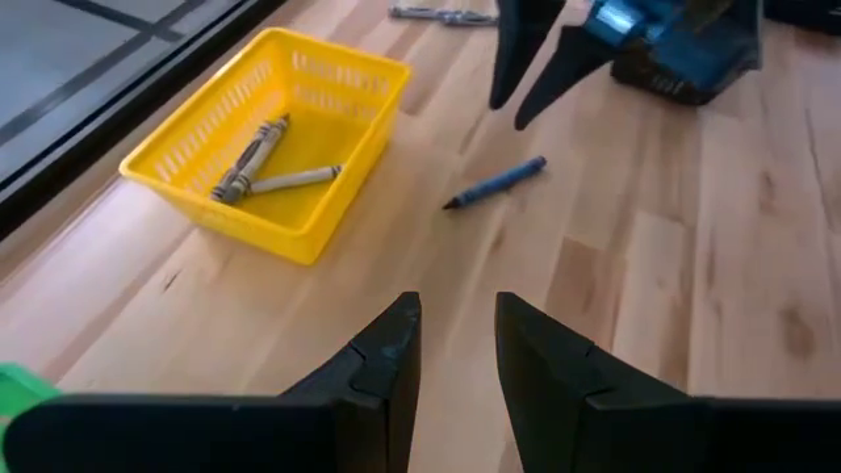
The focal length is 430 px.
If the blue crayon at column 501, row 183 were mistakenly moved to exactly where the grey crayon at column 322, row 175 is, would it shift to the left or right?
A) left
B) right

A) left

Suppose the blue crayon at column 501, row 183 and the grey crayon at column 322, row 175 trade spots. Would the blue crayon at column 501, row 183 then be the one farther right in the image?
A) no
B) yes

A) no

